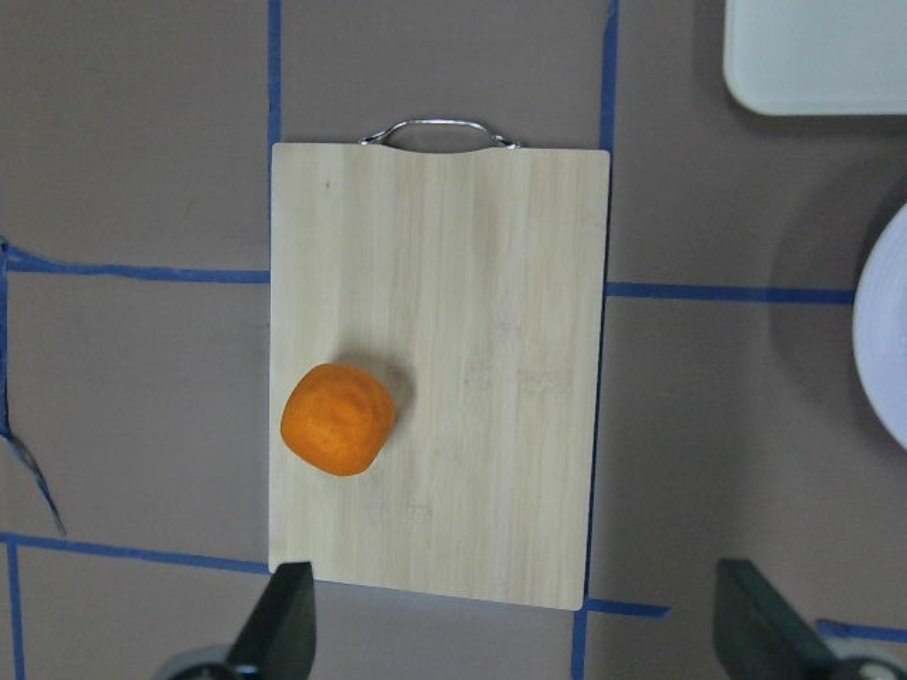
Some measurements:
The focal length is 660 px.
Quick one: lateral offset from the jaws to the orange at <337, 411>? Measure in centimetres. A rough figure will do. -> 9 centimetres to the left.
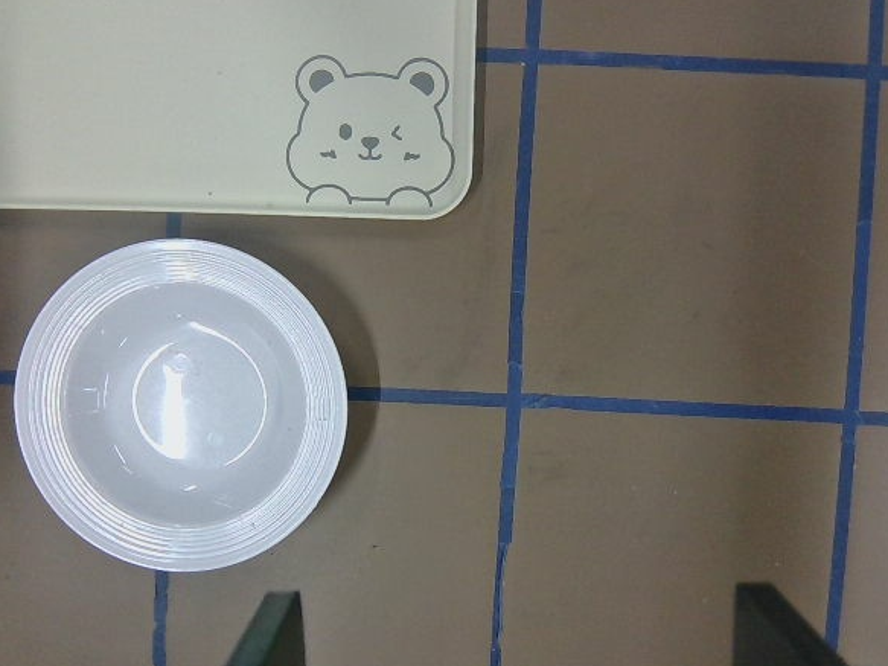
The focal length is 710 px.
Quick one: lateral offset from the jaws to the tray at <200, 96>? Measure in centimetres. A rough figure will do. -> 19 centimetres to the left.
